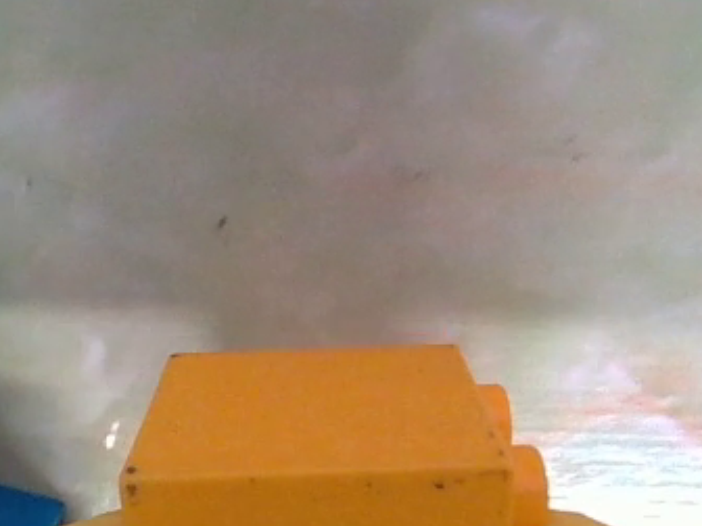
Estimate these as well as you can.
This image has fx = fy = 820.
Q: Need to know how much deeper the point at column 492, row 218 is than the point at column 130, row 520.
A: 42 mm more distance.
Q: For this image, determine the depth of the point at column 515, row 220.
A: Roughly 122 mm from the viewpoint.
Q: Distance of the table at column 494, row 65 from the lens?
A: 116 mm.
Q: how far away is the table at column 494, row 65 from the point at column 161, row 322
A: Roughly 62 mm.
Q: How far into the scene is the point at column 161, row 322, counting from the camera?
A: That's 126 mm.
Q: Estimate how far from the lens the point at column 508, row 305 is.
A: I'd say 125 mm.
